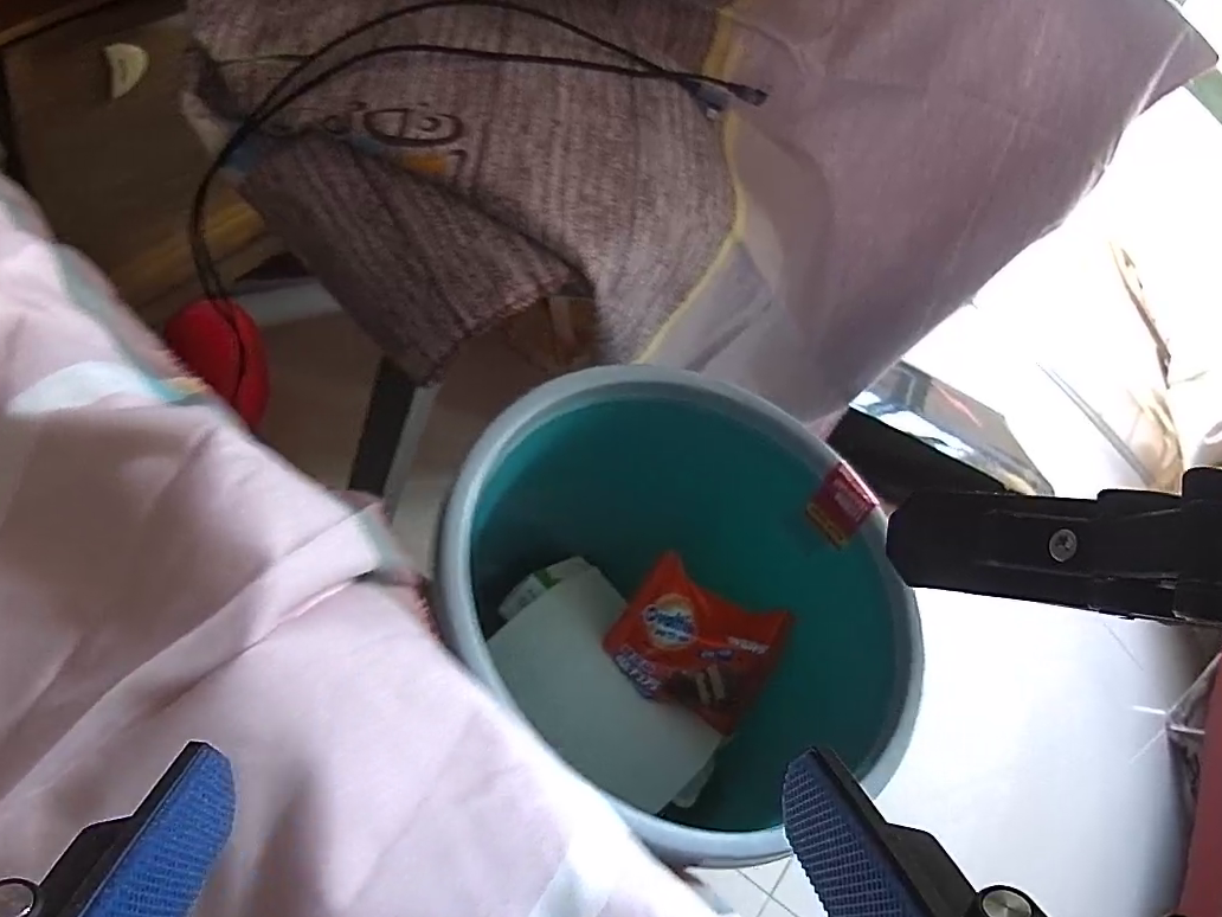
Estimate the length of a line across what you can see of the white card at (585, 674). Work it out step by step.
Actual size ≈ 15.2 cm
Opposite edges: (522, 584), (674, 800)
Size in the image = sqrt((674 - 522)^2 + (800 - 584)^2) = 264 px
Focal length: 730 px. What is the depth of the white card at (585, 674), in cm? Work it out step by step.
Depth = focal length * actual size / size in the image = 730 * 15.2 / 264 = 42.0 cm
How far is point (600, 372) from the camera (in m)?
0.34
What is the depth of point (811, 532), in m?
0.38
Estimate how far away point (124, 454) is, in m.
0.17
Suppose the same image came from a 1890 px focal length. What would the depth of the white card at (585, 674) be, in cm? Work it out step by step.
Depth = focal length * actual size / size in the image = 1890 * 15.2 / 264 = 108.8 cm
